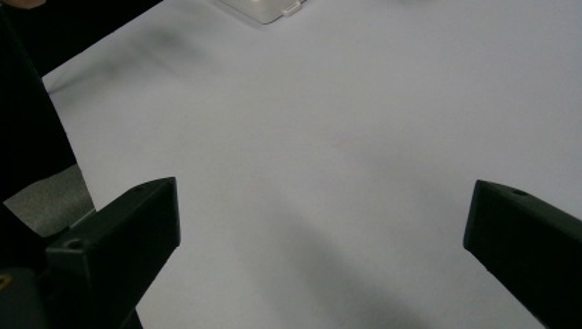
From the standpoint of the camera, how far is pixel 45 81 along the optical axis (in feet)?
1.483

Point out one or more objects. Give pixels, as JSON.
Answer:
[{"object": "strip", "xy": [265, 10]}]

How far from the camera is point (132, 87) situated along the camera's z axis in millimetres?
351

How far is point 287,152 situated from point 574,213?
6.05 inches

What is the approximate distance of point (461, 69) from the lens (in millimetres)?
202

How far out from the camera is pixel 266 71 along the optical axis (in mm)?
278

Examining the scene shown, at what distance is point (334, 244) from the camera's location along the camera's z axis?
16.2 centimetres

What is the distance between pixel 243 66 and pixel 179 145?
0.339 feet

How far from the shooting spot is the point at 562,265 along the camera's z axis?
0.061 m

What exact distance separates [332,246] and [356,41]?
0.183m

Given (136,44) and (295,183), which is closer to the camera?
(295,183)

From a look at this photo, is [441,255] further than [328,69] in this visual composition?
No

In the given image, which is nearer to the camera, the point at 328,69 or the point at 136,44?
the point at 328,69

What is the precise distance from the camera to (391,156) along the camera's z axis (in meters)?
0.181

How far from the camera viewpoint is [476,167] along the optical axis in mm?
159

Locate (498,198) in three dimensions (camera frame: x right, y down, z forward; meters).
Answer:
(0.054, 0.009, 0.076)

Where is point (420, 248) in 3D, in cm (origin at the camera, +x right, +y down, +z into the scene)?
(6.4, 4.2, 14.6)

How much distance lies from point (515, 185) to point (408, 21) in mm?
168
